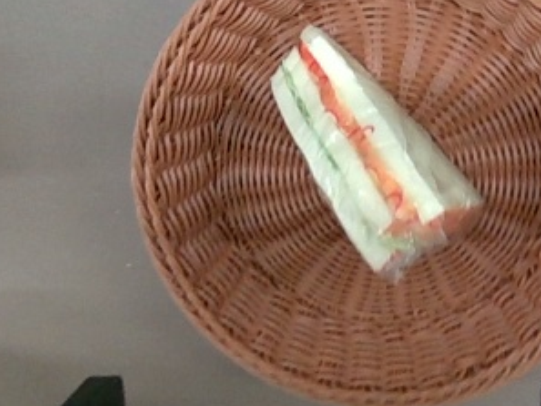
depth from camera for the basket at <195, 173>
Maybe 45.5 centimetres.
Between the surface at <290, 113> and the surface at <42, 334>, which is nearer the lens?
the surface at <290, 113>
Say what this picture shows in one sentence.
A wrapped white-bread sandwich with orange-red and green fillings lies in a round brown wicker basket on a grey surface.
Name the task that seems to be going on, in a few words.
Picking or placing a wrapped sandwich
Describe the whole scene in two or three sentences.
A round, reddish-brown woven basket sits on a plain grey surface, seen from above. Inside it is a single sandwich in clear wrapping, with white bread and layers of orange-red and green filling. A small dark shape, possibly part of the gripper, pokes in at the bottom left edge.
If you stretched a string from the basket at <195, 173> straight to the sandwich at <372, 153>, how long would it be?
Around 14.3 centimetres.
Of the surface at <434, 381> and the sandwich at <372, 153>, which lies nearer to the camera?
The sandwich at <372, 153>, it seems.
